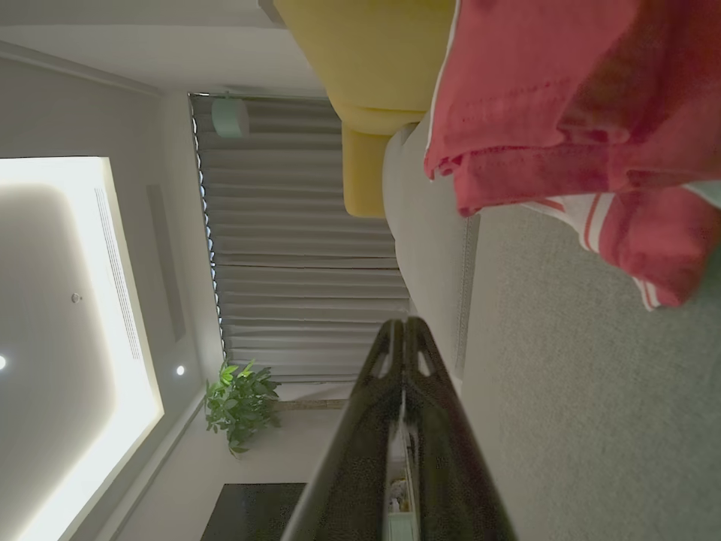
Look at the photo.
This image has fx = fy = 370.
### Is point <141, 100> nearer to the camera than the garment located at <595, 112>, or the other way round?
The garment located at <595, 112>

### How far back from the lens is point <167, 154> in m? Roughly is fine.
3.6 m

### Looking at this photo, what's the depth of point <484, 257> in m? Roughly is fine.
0.4 m

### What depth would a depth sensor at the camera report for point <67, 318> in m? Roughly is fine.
2.4 m

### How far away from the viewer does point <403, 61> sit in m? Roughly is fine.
0.7 m

